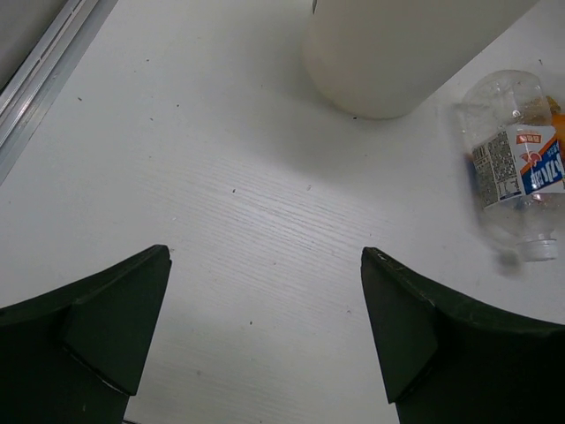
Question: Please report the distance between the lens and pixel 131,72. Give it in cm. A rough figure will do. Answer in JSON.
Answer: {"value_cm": 34}

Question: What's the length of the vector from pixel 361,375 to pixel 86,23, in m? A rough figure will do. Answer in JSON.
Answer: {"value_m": 0.44}

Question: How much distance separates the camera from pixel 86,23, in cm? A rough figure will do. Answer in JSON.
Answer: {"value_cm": 36}

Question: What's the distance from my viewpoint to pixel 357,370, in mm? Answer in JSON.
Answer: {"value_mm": 304}

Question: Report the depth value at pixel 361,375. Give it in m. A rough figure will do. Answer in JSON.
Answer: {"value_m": 0.30}

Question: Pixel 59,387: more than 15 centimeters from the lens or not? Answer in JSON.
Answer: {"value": false}

